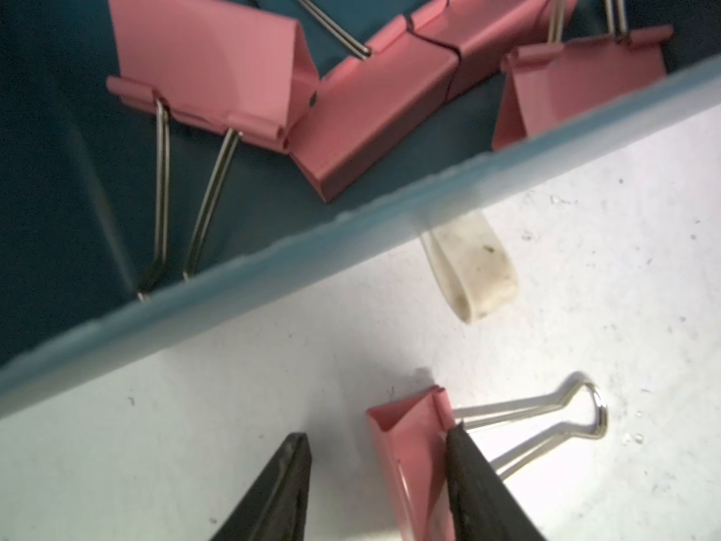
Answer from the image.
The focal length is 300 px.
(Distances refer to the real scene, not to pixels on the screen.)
What's the distance between the spot at pixel (16, 457) and the spot at pixel (552, 354)?
16.6 centimetres
dist the spot at pixel (439, 140) to the spot at pixel (355, 351)?
6.9 centimetres
Roughly how far is the spot at pixel (381, 408) from the spot at pixel (351, 159) in the actual scene?
7.0 centimetres
Report the depth value at the spot at pixel (552, 354).
10.1 centimetres
Depth estimate for the spot at pixel (609, 379), please.
10.2 centimetres
At what distance from the camera does the spot at pixel (16, 457) appear?
9.0 centimetres
